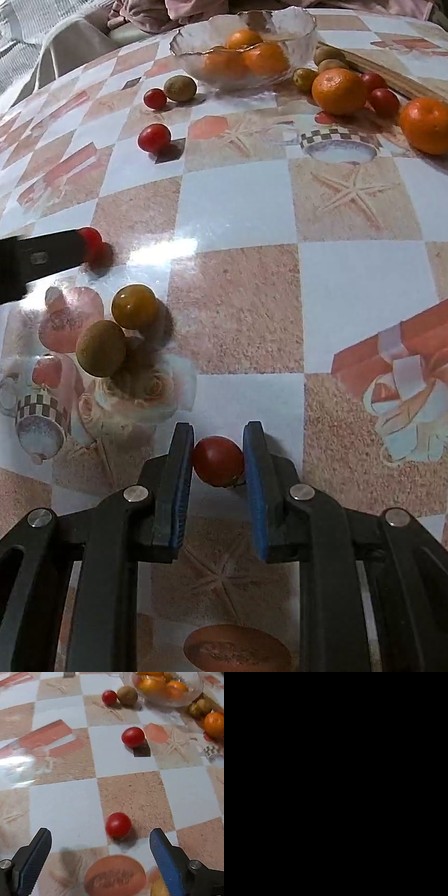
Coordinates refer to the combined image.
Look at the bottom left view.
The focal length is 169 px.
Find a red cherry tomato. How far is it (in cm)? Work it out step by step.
Position in the image: (118, 825)
Edge pixels: (105, 826), (131, 826)
Size in pixels = 131 − 105 = 26 px
Actual size ≈ 2.1 cm
Distance from the camera = focal length × actual size / size in pixels = 169 × 2.1 / 26 = 13.7 cm
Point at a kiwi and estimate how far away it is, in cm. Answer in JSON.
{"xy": [127, 695], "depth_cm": 18.8}
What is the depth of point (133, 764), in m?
0.169
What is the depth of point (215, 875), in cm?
6.3
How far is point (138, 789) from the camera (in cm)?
15.9
